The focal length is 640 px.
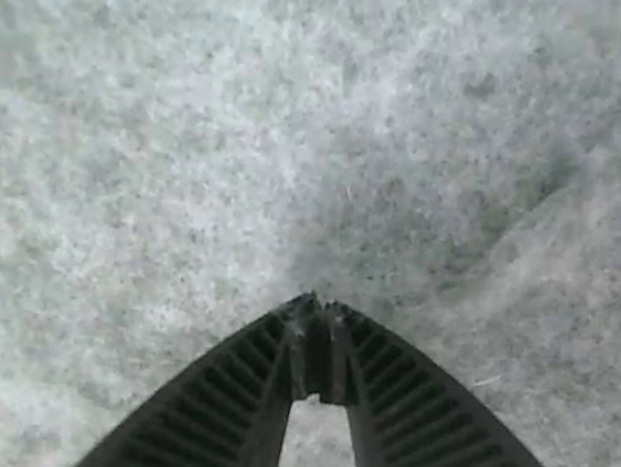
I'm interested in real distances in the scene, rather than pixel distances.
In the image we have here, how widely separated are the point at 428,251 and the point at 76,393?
0.072m

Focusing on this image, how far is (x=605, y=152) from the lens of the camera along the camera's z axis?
0.110 metres

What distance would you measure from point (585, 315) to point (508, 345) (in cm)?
1.6

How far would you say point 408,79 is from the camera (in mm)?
109

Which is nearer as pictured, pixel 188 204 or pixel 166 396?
pixel 166 396

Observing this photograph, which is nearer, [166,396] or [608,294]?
[166,396]

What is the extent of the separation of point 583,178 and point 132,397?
93mm

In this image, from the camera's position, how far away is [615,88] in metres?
0.107

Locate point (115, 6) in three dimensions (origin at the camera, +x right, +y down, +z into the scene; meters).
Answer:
(-0.032, -0.037, 0.108)

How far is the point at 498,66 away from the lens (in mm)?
107

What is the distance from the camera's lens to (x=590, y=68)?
0.349 feet

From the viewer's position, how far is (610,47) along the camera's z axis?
10.5 cm

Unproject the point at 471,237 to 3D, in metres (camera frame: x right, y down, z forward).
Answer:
(0.030, 0.001, 0.116)

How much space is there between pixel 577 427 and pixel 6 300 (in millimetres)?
111

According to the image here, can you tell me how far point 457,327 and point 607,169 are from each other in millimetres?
40

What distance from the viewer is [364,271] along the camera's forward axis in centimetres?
12.0

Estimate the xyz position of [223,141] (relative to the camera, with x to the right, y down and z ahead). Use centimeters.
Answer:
(-1.5, -1.6, 11.4)

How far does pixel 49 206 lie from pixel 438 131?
0.070 meters

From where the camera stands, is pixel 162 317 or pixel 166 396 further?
pixel 162 317

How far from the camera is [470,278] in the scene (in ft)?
0.388

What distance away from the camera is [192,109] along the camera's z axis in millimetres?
112
